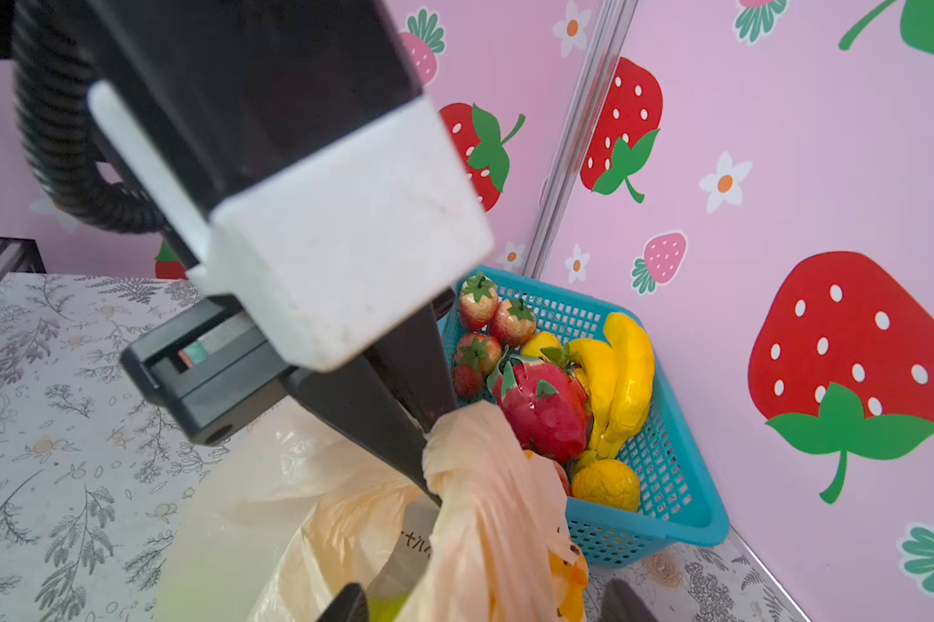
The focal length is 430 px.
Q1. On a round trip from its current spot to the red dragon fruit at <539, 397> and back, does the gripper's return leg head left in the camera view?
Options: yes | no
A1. yes

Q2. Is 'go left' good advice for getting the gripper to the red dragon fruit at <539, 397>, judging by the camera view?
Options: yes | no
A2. no

